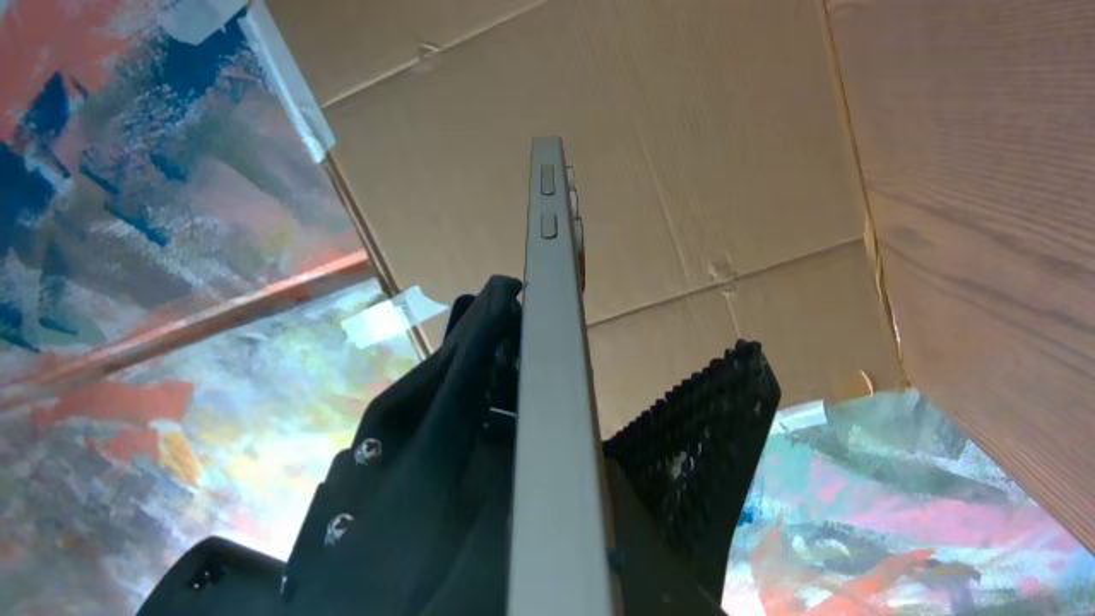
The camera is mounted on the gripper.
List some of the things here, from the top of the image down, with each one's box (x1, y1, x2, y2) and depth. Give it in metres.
- colorful abstract painting: [0, 0, 361, 383], 0.726 m
- brown cardboard sheet: [325, 0, 902, 429], 0.644 m
- colorful abstract painting: [0, 282, 417, 616], 0.924 m
- colorful abstract painting: [722, 392, 1095, 616], 0.783 m

